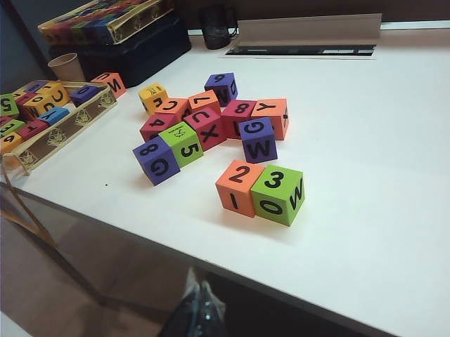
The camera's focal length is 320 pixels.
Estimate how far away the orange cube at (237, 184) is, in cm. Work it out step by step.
Real size ≈ 7.1 cm
Opposite edges: (233, 211), (242, 160)
Apparent size = sqrt((242 - 233)^2 + (211 - 160)^2) = 52 px
Distance = focal length * real size / apparent size = 320 * 7.1 / 52 = 43.7 cm
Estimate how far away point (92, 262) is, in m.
1.439
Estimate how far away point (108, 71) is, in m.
0.827
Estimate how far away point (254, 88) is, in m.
0.695
